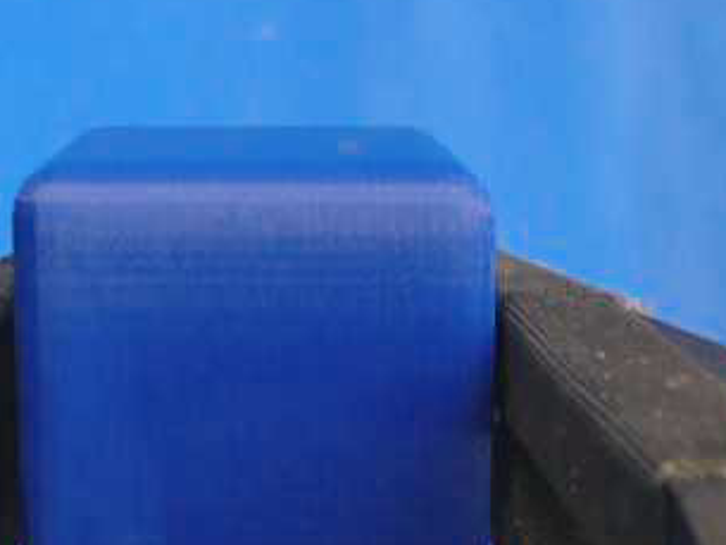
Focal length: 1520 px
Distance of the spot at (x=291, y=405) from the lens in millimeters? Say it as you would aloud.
one hundred twenty-three millimetres
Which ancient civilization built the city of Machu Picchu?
Machu Picchu was built by the Inca civilization.
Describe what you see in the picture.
A dark blue block with rounded edges sits between dark, speckled gripper fingers in front of a bright, lighter blue background.
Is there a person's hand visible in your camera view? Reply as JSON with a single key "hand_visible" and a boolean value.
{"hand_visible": false}
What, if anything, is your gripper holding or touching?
A blue block with rounded edges is between the gripper's fingers.
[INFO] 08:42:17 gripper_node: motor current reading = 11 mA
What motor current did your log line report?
The log line reported a motor current of 11 mA.
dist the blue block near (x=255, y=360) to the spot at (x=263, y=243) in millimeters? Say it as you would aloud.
nine millimetres
